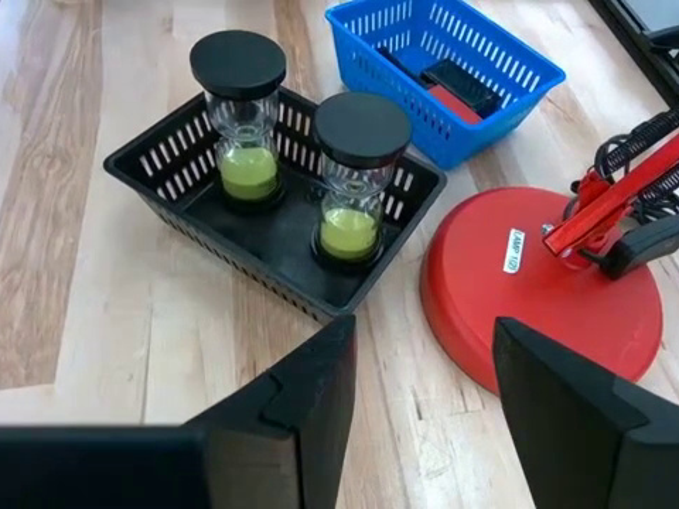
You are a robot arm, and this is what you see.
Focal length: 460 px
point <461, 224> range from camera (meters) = 0.28
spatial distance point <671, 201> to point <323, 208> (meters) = 0.24
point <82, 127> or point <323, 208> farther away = point <82, 127>
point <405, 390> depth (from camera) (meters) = 0.25
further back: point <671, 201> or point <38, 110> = point <38, 110>
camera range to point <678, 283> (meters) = 0.30
